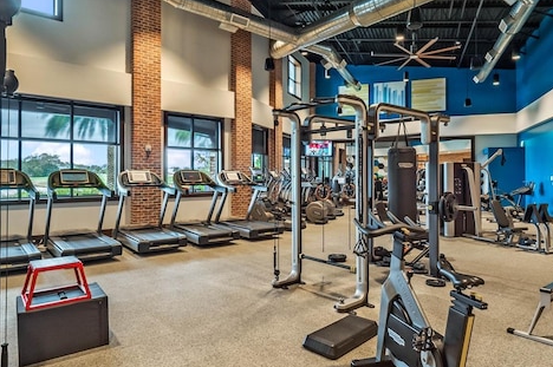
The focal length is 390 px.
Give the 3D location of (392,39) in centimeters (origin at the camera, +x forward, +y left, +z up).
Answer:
(1248, -384, 473)

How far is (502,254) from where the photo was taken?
663 cm

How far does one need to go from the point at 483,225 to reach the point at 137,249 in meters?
8.77

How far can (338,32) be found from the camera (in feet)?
27.6

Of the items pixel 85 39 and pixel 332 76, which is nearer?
pixel 85 39

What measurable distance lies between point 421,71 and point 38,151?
43.1ft

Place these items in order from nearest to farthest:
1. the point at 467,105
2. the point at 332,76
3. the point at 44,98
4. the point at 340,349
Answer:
the point at 340,349 < the point at 44,98 < the point at 467,105 < the point at 332,76

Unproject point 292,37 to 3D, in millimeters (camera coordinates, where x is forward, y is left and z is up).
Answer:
(9272, -404, 3497)

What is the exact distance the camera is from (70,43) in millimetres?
7980

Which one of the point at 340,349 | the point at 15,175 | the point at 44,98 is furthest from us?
the point at 44,98

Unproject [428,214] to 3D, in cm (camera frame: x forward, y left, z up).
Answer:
(510, -208, -42)

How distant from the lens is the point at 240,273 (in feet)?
18.1

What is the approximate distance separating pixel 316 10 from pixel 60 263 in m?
9.96

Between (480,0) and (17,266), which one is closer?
(17,266)

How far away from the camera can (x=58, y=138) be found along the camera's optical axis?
26.5ft

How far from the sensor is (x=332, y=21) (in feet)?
26.7

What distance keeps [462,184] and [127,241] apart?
7429mm

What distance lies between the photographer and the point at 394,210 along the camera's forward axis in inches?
223

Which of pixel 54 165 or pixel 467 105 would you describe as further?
pixel 467 105

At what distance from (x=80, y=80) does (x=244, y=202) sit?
4.77 metres

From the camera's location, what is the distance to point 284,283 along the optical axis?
4759 millimetres

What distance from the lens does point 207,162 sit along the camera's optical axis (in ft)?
34.0

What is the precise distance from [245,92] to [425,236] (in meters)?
7.74
